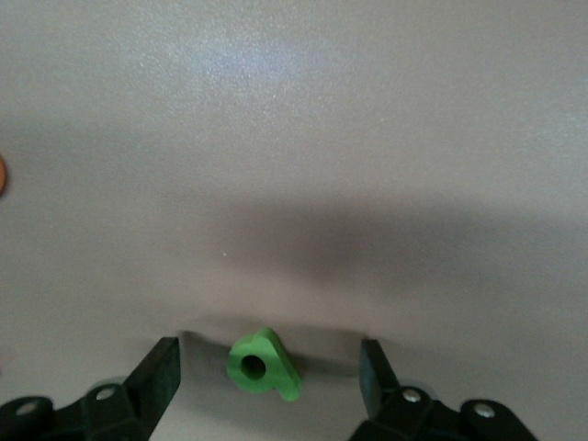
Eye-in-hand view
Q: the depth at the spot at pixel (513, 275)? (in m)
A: approximately 0.142 m
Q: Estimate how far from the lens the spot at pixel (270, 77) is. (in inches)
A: approximately 5.3 in
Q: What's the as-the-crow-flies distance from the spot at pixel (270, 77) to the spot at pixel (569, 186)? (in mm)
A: approximately 121 mm
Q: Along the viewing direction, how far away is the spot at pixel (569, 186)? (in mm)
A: approximately 134 mm
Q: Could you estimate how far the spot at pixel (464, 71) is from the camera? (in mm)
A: approximately 129 mm
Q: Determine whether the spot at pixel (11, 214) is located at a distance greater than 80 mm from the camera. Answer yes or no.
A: yes
